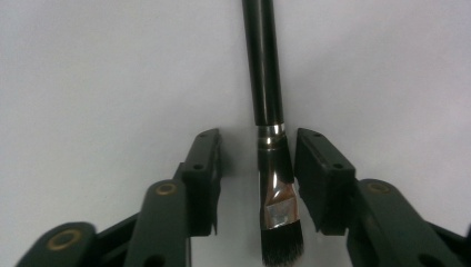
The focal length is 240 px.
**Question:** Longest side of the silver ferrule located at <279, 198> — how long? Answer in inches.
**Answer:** 1.5 inches

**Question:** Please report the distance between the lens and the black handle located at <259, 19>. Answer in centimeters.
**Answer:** 7.8 centimeters

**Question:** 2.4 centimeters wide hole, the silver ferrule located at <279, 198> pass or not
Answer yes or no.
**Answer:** Yes

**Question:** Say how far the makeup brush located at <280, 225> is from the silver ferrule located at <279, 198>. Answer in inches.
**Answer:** 0.4 inches

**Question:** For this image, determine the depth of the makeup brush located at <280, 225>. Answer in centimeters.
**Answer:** 8.9 centimeters

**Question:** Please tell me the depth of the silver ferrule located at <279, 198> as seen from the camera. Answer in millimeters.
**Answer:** 88 millimeters

